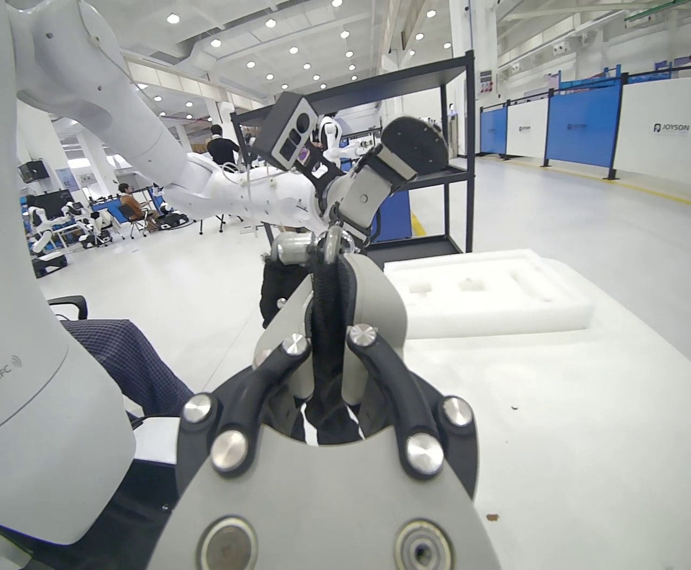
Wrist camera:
point (163, 273) ↔ point (135, 302) distance (m): 0.6
direct distance point (133, 220)–point (553, 368) (m): 5.7
less depth (point (365, 56) vs point (133, 220)): point (133, 220)
straight-line distance point (229, 398) to point (524, 43) (m): 6.8
point (135, 302) depth (m): 2.2
closer: point (163, 273) or point (229, 398): point (229, 398)
farther target (point (553, 368), point (524, 43)): point (524, 43)
